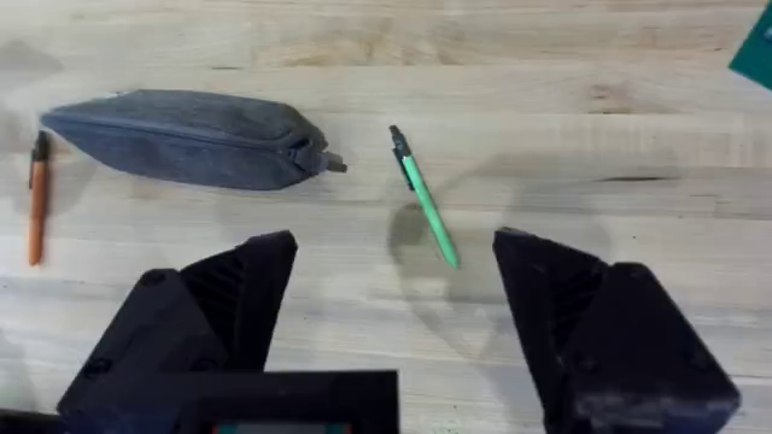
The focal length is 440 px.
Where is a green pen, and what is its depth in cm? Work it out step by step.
Pixel: (403, 154)
Opposite edges: (391, 127), (455, 268)
Span in the image = √((455 - 391)² + (268 - 127)²) = 155 px
True span ≈ 14.8 cm
Depth = focal length × true span / span in the image = 440 × 14.8 / 155 = 42.0 cm
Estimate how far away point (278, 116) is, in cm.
39.9
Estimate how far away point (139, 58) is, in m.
0.459
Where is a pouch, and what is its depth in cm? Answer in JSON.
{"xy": [194, 138], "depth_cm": 36.8}
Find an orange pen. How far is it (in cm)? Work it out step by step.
Pixel: (39, 164)
Opposite edges: (36, 264), (40, 132)
Span in the image = √((40 - 36)² + (264 - 132)²) = 132 px
True span ≈ 14.4 cm
Depth = focal length × true span / span in the image = 440 × 14.4 / 132 = 48.0 cm
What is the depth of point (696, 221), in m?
0.389
